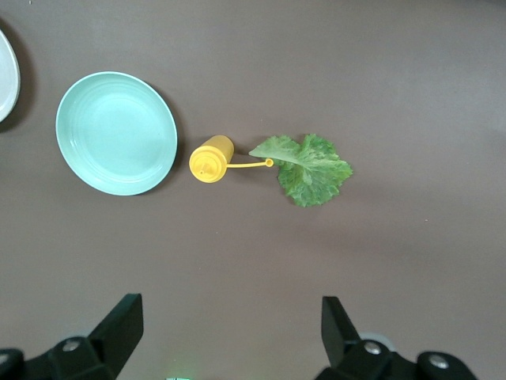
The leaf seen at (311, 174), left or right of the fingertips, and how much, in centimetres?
10.9 centimetres to the right.
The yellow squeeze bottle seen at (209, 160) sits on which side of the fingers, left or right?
Left.
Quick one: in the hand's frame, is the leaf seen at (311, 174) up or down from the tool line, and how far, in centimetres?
4.7 centimetres up.
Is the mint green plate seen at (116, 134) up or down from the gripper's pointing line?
Up.
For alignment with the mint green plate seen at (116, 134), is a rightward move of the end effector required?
No.
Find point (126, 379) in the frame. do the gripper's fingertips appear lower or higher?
Higher.
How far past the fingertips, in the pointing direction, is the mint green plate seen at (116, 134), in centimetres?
36.7 centimetres.
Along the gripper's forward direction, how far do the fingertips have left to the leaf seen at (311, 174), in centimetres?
35.3 centimetres.
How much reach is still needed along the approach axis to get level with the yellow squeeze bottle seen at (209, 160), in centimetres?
22.1 centimetres.
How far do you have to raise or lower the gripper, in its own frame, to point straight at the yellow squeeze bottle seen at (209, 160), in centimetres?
7.2 centimetres up.
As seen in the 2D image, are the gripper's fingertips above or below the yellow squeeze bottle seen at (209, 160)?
Below.
